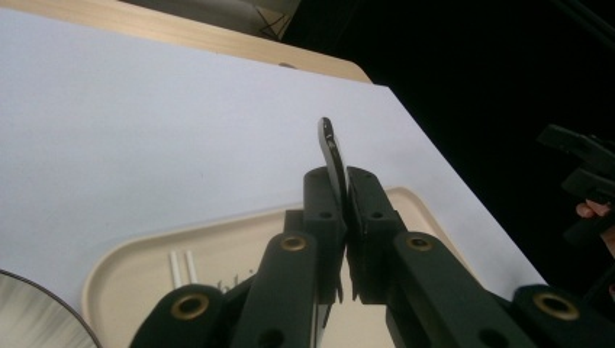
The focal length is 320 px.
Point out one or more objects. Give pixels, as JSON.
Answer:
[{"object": "handle", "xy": [331, 145]}]

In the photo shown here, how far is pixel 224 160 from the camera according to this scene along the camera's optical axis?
0.974ft

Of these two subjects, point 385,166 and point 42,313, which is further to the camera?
point 385,166

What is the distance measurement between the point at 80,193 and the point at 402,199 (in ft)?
1.15

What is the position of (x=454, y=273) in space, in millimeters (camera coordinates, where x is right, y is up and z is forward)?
(28, -19, 60)

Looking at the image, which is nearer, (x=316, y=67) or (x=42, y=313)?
(x=42, y=313)

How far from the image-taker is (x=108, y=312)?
175 mm

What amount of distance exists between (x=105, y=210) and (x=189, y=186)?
0.06 metres

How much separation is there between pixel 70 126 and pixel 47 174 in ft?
0.15

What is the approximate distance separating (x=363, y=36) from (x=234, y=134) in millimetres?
1240

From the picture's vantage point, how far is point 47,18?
0.29 m

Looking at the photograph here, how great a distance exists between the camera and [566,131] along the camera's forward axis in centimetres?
36.8

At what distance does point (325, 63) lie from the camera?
63.2cm

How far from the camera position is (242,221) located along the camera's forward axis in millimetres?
254

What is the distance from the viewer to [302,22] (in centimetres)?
143.4

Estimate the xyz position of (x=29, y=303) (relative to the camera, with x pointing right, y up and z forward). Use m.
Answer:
(-0.128, -0.060, 0.143)

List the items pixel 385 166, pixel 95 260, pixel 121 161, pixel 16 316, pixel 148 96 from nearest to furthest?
1. pixel 16 316
2. pixel 95 260
3. pixel 121 161
4. pixel 148 96
5. pixel 385 166

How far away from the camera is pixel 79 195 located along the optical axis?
0.21 metres
